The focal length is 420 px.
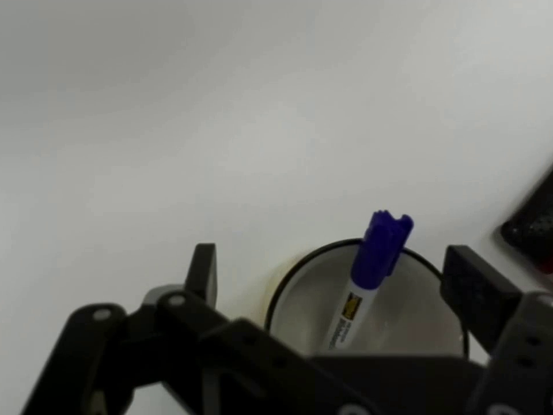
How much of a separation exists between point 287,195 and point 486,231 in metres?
0.138

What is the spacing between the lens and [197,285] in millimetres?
125

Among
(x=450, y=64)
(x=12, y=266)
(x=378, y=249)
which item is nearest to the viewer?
(x=378, y=249)

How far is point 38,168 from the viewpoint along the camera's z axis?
271mm

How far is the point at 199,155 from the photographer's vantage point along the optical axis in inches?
11.08

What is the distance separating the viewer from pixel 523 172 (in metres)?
0.301

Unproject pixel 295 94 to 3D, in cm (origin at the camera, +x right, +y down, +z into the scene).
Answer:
(1.3, -7.7, 29.1)

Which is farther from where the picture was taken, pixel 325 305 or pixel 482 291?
pixel 325 305

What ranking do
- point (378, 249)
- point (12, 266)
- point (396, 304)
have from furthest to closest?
1. point (12, 266)
2. point (396, 304)
3. point (378, 249)

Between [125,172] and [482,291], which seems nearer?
[482,291]

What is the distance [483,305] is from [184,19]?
254mm

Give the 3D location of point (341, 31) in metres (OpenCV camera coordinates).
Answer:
(0.045, -0.122, 0.297)

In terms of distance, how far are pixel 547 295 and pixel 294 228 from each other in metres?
0.174

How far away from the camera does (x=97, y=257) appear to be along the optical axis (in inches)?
10.66

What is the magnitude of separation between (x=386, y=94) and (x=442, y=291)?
0.170 metres

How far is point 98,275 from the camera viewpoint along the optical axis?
0.270 metres

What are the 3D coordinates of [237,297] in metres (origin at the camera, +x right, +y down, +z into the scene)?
(-0.026, 0.059, 0.277)

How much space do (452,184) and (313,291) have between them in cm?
12.8

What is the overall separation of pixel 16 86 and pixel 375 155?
0.245 m

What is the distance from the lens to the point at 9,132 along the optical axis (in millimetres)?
271

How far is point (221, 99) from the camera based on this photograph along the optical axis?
11.25 inches

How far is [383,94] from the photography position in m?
0.296

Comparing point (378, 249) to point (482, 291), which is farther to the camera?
point (378, 249)
